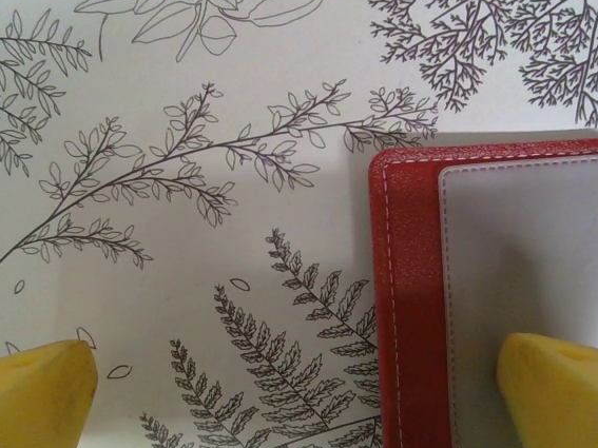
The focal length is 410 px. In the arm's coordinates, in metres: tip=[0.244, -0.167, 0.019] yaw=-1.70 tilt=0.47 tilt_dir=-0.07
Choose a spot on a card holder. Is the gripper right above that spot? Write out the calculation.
Card holder: pixel (406, 299)
Spot straight below the gripper: (298, 344)
Gap right in the image ~ 0.025 m
Gap up in the image ~ 0.012 m
Image right, in the arm's axes = (cos(yaw), sin(yaw)) = (cos(-1.70), sin(-1.70)) = (-0.129, -0.992)
Image up, in the arm's axes = (-sin(yaw), cos(yaw)) = (0.992, -0.129)
Move = gap right * image right + gap up * image up = 0.025 * (-0.129, -0.992) + 0.012 * (0.992, -0.129) = (0.009, -0.026) m
New position = tip + move = (0.244, -0.167) + (0.009, -0.026) = (0.253, -0.193) m
Distance to move = sqrt(0.009**2 + (-0.026)**2) = 0.028 m
Lined up (within 0.02 m)? 0.028 >= 0.02, so no
